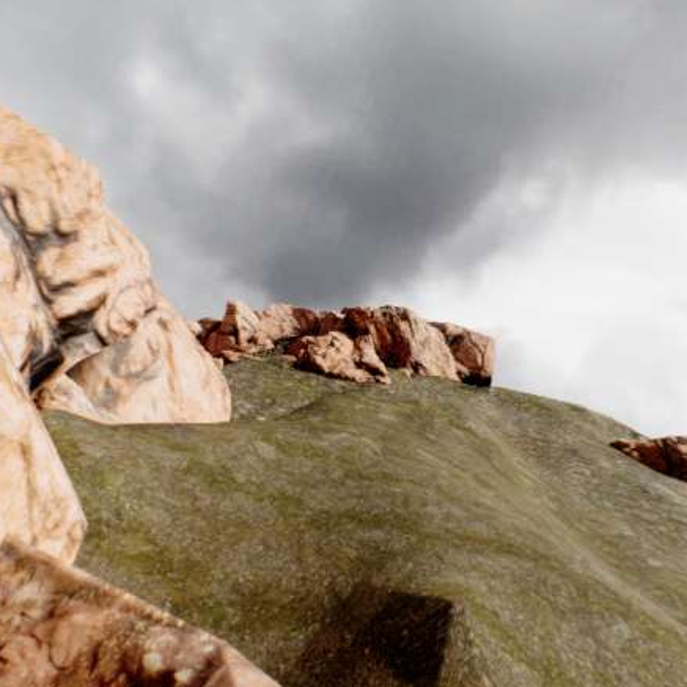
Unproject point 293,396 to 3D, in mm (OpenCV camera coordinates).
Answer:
(-5025, 5532, 51737)

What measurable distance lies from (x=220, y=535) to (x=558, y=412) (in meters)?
68.3

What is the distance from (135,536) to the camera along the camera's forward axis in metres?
9.72

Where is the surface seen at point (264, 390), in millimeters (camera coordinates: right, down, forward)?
(-7958, 4912, 52111)

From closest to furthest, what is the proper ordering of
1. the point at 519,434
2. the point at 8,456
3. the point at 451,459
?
the point at 8,456 → the point at 451,459 → the point at 519,434

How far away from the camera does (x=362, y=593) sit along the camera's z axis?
322 inches

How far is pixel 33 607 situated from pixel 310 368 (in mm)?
58656

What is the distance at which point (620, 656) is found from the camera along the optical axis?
757 centimetres

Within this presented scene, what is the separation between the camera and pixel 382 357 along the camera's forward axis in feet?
238

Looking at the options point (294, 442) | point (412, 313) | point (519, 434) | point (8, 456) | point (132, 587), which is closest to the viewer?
point (8, 456)

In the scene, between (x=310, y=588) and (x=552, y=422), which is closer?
(x=310, y=588)

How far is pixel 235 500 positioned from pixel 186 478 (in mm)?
1347

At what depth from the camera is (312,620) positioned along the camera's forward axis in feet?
25.3

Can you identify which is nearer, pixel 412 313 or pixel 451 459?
pixel 451 459

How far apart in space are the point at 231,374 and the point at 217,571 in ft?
155

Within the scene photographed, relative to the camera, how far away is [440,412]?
1234 inches

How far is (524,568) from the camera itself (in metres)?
9.33

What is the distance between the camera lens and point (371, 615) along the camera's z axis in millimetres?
7380

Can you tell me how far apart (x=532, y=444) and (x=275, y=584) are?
4125 cm

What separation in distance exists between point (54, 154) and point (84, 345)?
15.8 ft

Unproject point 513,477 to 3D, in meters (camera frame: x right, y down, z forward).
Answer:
(8.81, 6.92, 25.58)

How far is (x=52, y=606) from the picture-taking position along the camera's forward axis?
5.97 metres

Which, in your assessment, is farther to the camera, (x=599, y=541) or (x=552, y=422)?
(x=552, y=422)
